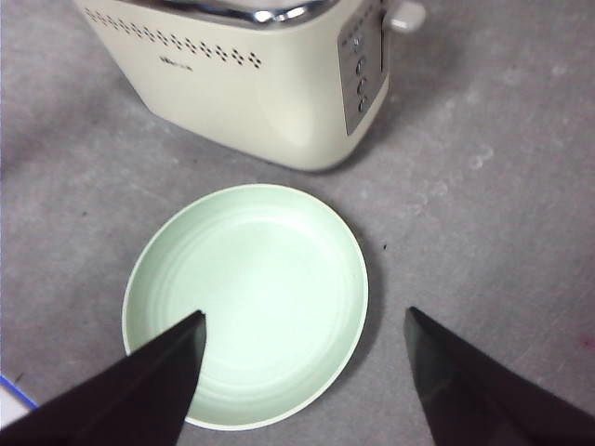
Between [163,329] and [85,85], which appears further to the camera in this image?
[85,85]

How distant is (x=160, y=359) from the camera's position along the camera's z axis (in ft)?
0.300

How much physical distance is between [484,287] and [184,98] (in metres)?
0.299

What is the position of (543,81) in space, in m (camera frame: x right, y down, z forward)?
(0.235, -0.138, 0.414)

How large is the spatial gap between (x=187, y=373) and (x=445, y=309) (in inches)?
10.41

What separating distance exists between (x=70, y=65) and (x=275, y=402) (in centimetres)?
49.4

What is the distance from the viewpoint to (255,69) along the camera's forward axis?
287mm

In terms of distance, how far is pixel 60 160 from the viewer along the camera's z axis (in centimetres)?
46.5

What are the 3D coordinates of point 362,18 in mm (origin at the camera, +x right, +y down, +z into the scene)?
(40, -141, 291)

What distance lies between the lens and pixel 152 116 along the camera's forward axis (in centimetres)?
47.4

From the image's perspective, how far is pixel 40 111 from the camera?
507 millimetres

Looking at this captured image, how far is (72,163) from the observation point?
0.460 m

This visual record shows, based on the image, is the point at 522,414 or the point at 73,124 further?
the point at 73,124

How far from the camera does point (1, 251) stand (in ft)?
1.375

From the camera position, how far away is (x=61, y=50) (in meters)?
0.558

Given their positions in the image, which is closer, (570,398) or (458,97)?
(570,398)

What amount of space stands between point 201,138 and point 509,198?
0.306 meters

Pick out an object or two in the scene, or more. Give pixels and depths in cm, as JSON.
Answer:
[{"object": "table", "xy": [483, 214], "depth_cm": 36.0}, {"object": "plate", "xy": [246, 301], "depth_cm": 35.2}]
